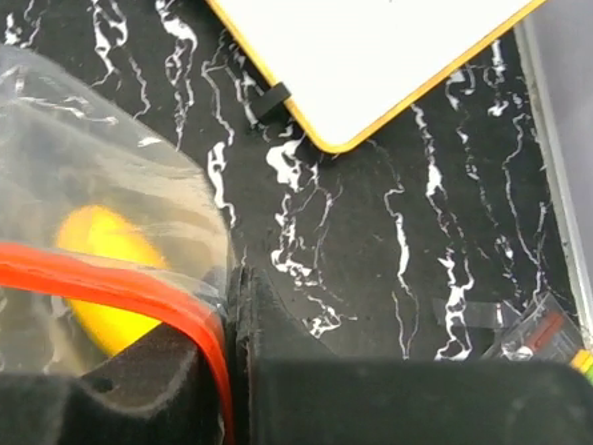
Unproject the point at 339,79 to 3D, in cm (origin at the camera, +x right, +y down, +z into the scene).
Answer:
(3.1, -10.5, 42.6)

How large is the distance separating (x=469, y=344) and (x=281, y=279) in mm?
151

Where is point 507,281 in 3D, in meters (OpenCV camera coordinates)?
(0.166, 0.047, 0.469)

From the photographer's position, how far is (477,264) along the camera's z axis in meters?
0.466

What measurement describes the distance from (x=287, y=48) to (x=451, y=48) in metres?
0.118

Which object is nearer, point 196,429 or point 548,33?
point 196,429

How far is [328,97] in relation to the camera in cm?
42.8

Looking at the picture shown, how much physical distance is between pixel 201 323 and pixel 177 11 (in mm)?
417

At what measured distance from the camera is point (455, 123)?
1.650ft

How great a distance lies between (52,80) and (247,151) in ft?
0.506

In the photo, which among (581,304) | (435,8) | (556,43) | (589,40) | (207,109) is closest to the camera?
(435,8)

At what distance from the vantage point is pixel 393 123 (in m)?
0.486

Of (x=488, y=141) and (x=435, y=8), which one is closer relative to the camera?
(x=435, y=8)

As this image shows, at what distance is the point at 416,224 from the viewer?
18.19 inches

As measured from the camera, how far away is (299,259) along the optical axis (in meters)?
0.426

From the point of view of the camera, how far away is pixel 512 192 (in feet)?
1.629

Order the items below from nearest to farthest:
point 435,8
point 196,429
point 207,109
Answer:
point 196,429
point 435,8
point 207,109

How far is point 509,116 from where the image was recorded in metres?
0.521

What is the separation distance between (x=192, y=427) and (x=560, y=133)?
0.540 metres

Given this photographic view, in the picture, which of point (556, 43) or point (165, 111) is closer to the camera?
point (165, 111)

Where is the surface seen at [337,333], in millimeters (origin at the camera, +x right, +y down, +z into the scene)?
(29, 79, 417)

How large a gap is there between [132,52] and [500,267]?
1.103ft

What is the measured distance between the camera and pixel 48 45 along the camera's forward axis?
1.389 feet
